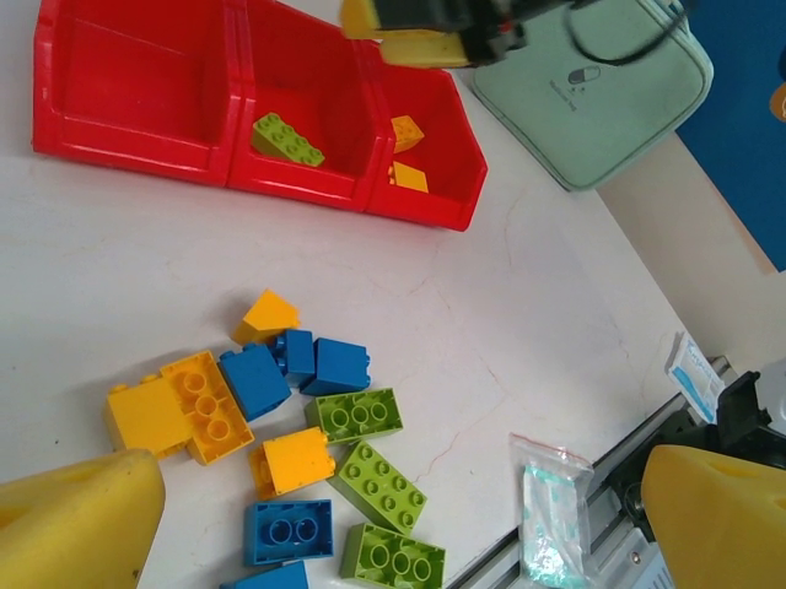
Input: From the camera's view, a person staring at the green brick @ (381, 557) hears 'look at the blue brick @ (258, 385)'. Which way do they turn, left or right?
Output: Left
Input: To help someone find the green brick @ (381, 557), should I tell them to look right of the blue brick @ (258, 385) in the image?
Output: Yes
